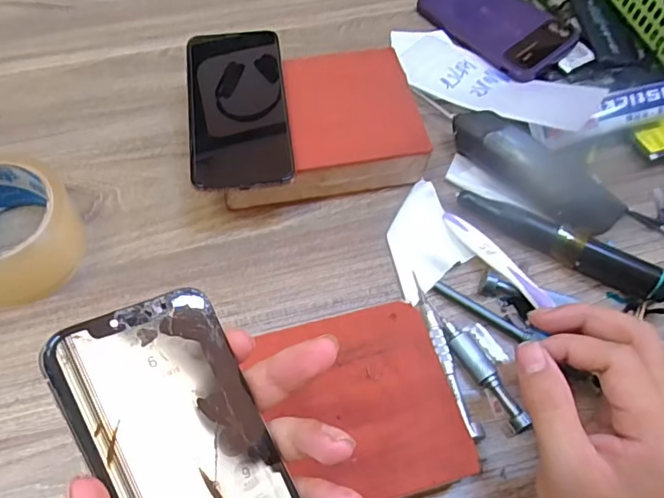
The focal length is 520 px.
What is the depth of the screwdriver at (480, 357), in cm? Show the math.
Edge pixels: (422, 297), (530, 427)
True span across the view ≈ 11.6 cm
Span in the image = sqrt((530 - 422)^2 + (427 - 297)^2) = 169 px
Depth = focal length * true span / span in the image = 520 * 11.6 / 169 = 35.7 cm
